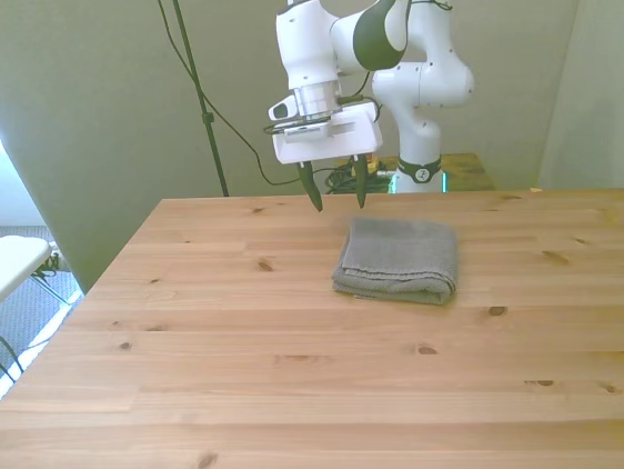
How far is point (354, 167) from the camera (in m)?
0.77
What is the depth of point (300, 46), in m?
0.69
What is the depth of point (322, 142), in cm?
76.4
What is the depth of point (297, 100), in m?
0.73
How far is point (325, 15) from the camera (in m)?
0.74
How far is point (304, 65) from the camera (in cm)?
70.1
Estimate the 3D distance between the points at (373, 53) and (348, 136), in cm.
13.5
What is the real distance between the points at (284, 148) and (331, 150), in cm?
9.4
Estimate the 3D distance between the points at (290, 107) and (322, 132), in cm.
6.8
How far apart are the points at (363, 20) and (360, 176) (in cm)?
24.8
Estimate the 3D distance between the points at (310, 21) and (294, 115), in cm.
14.6
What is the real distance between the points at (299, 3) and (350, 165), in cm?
26.4
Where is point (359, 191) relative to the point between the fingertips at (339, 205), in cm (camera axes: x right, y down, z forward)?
3.7, -2.2, -3.9
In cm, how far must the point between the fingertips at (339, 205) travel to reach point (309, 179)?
7.2
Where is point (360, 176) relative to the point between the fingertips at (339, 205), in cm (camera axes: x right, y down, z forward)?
3.9, -4.8, -4.5
